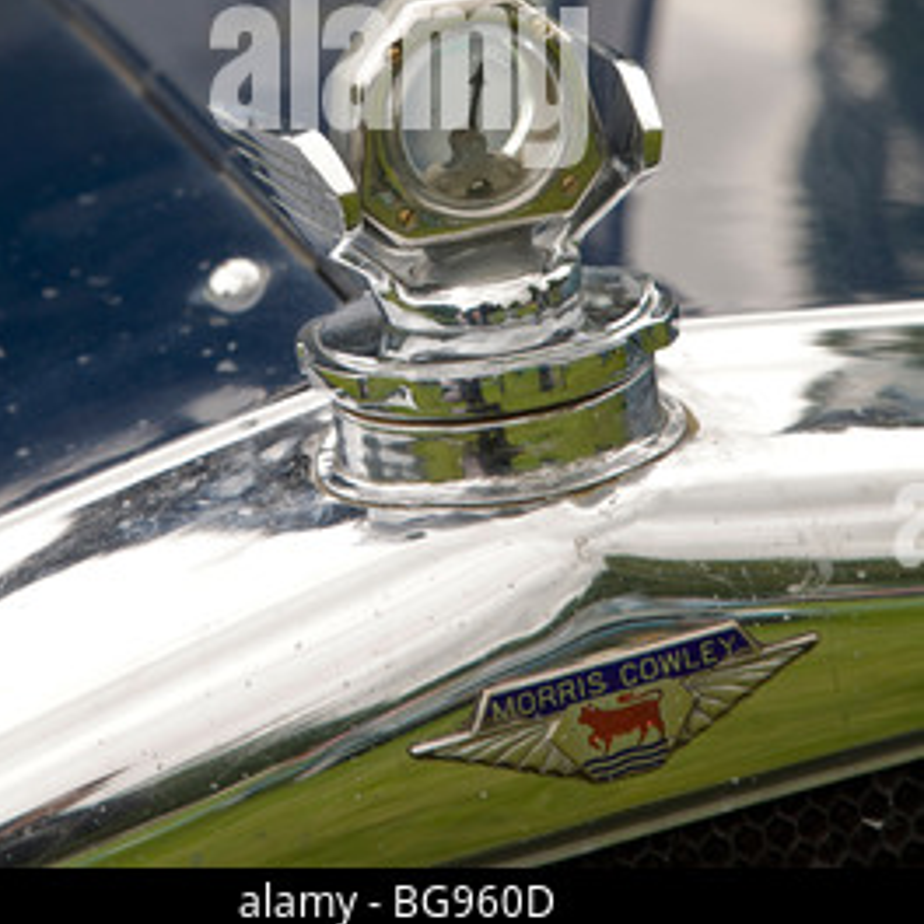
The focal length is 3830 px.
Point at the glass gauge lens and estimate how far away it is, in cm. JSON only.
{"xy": [477, 117], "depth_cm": 74.9}
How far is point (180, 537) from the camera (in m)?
0.80
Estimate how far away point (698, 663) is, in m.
0.79
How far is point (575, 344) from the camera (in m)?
0.79
